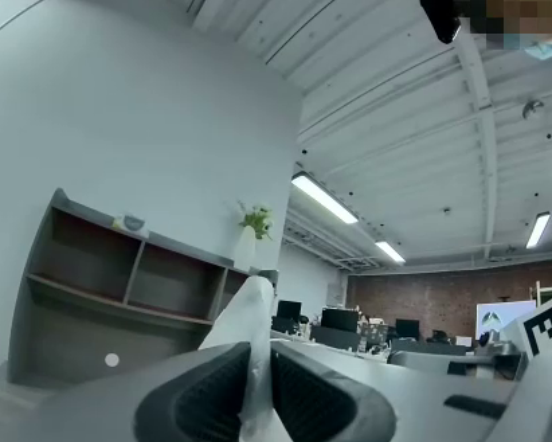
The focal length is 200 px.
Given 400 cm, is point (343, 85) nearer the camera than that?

Yes

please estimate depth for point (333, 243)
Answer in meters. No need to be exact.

About 4.28 m

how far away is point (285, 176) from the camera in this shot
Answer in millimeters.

About 1246 mm

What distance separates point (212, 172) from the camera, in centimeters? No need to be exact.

About 91 cm

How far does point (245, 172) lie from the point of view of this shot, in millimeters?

About 1037 mm

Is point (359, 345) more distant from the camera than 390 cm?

No

